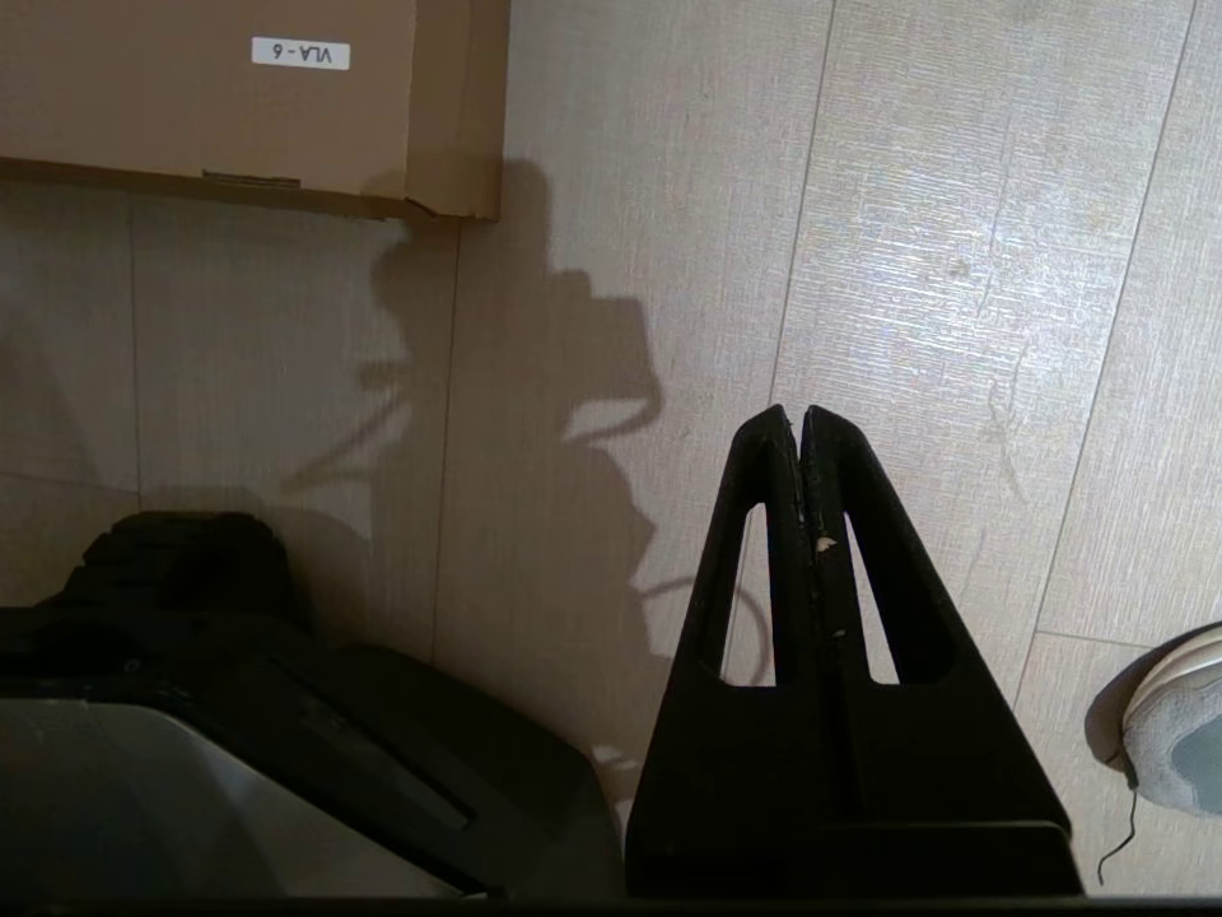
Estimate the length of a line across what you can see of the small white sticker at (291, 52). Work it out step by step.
Physical size ≈ 4.1 cm
Edge pixels: (252, 49), (349, 57)
Size in the image = √((349 - 252)² + (57 - 49)²) = 97 px
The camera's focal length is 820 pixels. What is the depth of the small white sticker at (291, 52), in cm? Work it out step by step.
Depth = focal length × physical size / size in the image = 820 × 4.1 / 97 = 34.7 cm
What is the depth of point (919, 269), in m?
0.532
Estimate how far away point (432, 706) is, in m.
0.551
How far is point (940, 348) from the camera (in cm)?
54.8
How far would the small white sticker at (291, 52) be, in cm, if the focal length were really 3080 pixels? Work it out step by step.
Depth = focal length × physical size / size in the image = 3080 × 4.1 / 97 = 130.2 cm
